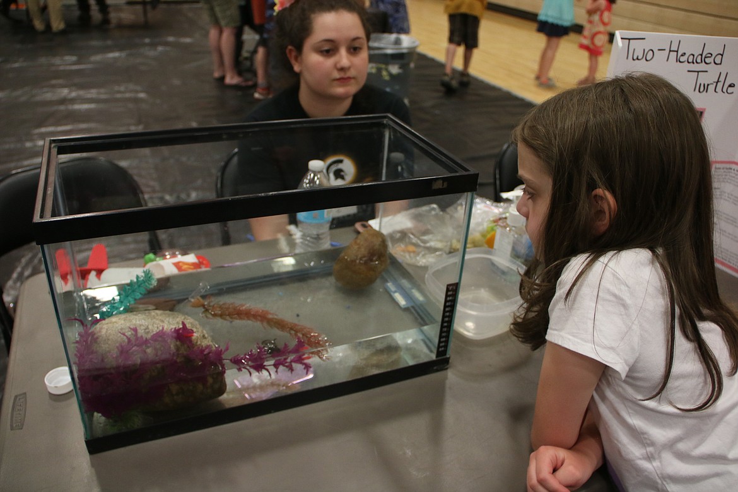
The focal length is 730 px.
I'm about to grab the plastic water bottle at x=313, y=218. How wide is it? (in metres) Reply in plain English.
The plastic water bottle at x=313, y=218 is roughly 0.06 m across.
Compare the brown rock in tank at x=361, y=260 with the plastic water bottle at x=313, y=218 and say which is bigger. Reply in plain English.
Comparing the brown rock in tank at x=361, y=260 with the plastic water bottle at x=313, y=218 by longest dimension, the larger is the plastic water bottle.
How wide does the brown rock in tank at x=361, y=260 measure? (in metres) Reply in plain English.
The brown rock in tank at x=361, y=260 is approximately 0.08 m in width.
